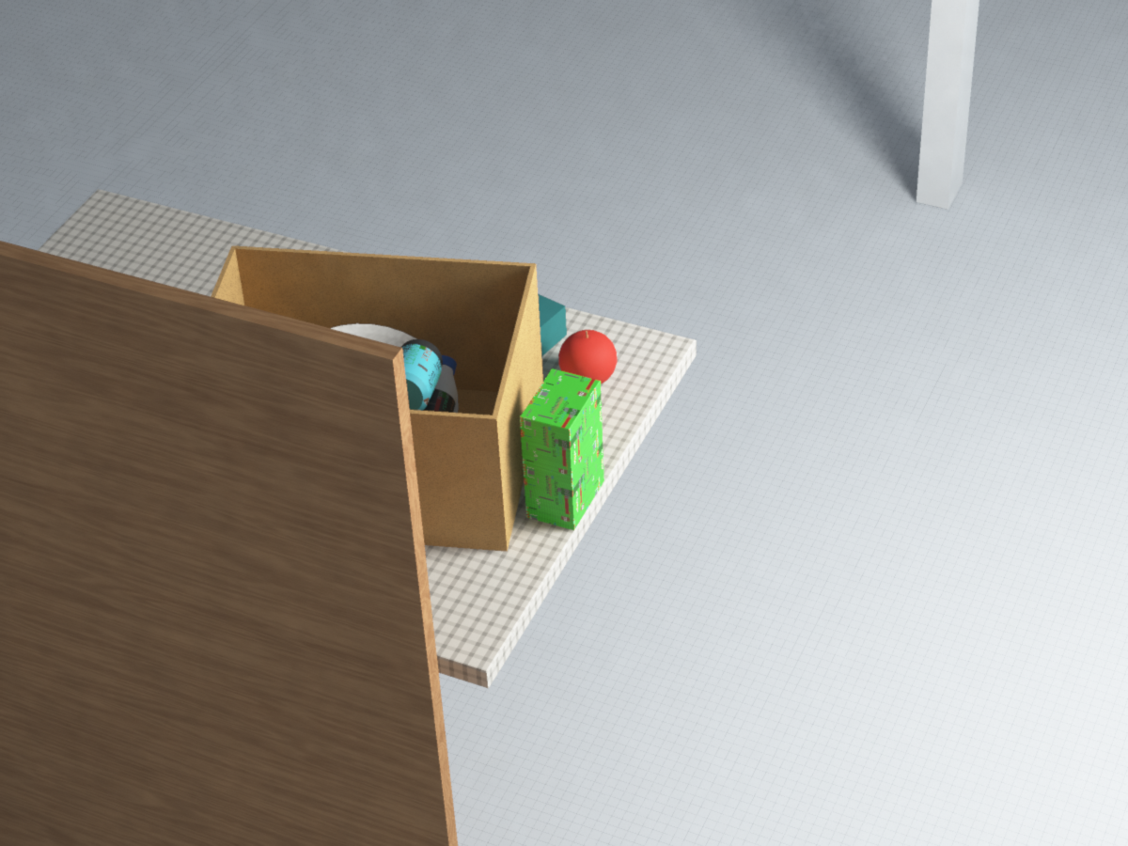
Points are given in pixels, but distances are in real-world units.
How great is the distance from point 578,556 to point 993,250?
112.0 cm

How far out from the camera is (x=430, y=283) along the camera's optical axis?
9.722 ft

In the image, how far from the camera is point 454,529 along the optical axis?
283.7cm

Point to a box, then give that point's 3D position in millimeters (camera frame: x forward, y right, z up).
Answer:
[562, 448], at (2785, -2, -31)

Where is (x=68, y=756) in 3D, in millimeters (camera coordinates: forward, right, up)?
(2943, -636, -427)

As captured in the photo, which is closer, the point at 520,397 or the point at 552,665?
the point at 520,397

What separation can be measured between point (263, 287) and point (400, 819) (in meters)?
0.740

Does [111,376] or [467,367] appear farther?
[467,367]

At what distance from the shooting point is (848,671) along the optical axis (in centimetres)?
358.6

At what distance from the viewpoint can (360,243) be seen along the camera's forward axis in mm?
4463

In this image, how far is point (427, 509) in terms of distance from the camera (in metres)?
2.820

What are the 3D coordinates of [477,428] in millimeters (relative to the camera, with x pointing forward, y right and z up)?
(2717, -103, -6)

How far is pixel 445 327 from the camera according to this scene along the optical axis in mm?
3009

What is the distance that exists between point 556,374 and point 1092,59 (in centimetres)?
240.9

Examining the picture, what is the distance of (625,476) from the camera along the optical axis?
3.940m

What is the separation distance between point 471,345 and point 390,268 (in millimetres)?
156

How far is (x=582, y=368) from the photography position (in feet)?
9.938

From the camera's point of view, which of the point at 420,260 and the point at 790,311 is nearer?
the point at 420,260
